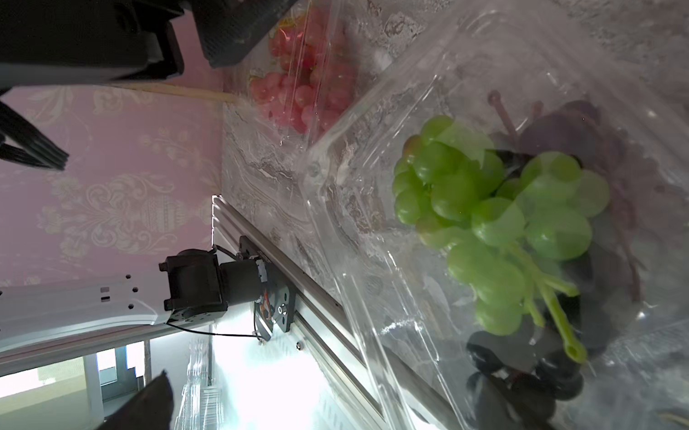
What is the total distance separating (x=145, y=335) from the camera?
2.227 feet

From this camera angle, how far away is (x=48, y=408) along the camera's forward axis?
26.56 inches

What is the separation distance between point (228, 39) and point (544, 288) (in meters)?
0.146

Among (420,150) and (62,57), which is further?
(420,150)

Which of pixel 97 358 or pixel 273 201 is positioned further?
pixel 97 358

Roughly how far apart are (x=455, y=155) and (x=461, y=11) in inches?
4.76

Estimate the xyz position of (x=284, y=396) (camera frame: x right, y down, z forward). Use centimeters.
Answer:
(-9.3, 25.9, 45.9)

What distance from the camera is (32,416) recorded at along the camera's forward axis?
2.163ft

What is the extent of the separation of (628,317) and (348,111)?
24.4cm

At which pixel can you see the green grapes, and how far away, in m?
(486, 206), 0.129 m

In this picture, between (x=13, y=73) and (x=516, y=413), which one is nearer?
(x=13, y=73)

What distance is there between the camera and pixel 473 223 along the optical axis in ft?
0.435

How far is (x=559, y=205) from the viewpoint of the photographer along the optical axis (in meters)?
0.121

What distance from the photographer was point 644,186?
0.149 meters

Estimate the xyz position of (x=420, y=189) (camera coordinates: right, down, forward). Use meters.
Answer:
(0.038, -0.012, 0.158)

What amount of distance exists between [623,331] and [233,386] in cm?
71.6

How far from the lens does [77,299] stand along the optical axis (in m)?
0.312

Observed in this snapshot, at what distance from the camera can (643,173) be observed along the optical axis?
0.149m
